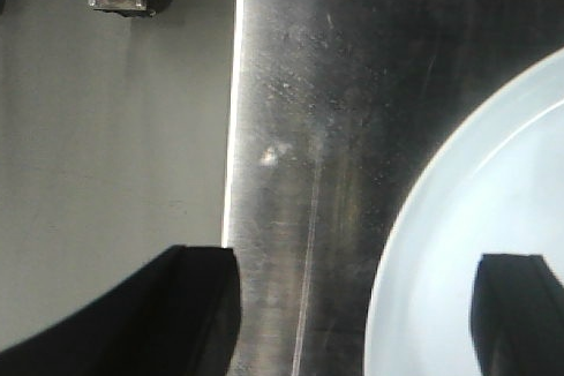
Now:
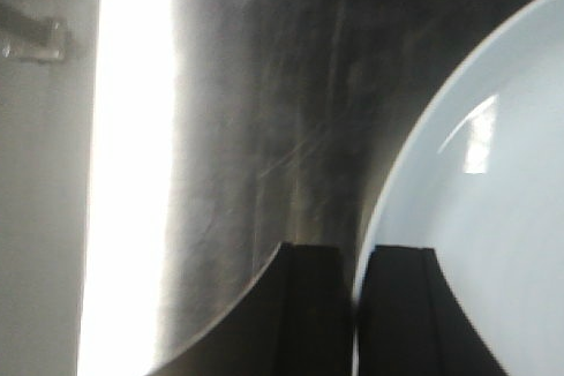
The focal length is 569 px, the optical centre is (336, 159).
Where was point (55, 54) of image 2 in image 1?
[138, 5]
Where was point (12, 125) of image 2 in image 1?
[96, 77]
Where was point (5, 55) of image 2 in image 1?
[90, 6]
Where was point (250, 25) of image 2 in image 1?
out of view
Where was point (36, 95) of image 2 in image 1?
[118, 47]
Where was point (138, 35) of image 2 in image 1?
out of view
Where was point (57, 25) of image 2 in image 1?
out of view
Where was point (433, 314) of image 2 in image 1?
on the gripper
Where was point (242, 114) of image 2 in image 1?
out of view
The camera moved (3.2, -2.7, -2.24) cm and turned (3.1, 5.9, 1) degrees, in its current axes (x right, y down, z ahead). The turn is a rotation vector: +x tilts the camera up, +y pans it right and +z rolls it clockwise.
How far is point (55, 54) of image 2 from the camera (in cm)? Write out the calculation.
In image 1: (138, 5)
Lens distortion: small
With the camera's turn undone = (138, 5) rotated by (-3.1, -5.9, -1) degrees = (70, 36)
Shift in y = 36 - 54 = -18 px
Pixels from centre = 36 - 159 = -123 px
Depth = (focal length * move down - pixels from centre * move ahead) / shift = (569 * (-2.7) - (-123) * (-2.24)) / (-18) = (-1536.3 - 275.52) / (-18) = -1811.82 / (-18) = 100.7 cm
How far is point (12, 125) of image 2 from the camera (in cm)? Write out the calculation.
In image 1: (96, 77)
Lens distortion: small
With the camera's turn undone = (96, 77) rotated by (-3.1, -5.9, -1) degrees = (24, 110)
Shift in y = 110 - 125 = -15 px
Pixels from centre = 110 - 159 = -49 px
Depth = (focal length * move down - pixels from centre * move ahead) / shift = (569 * (-2.7) - (-49) * (-2.24)) / (-15) = (-1536.3 - 109.76) / (-15) = -1646.06 / (-15) = 109.7 cm
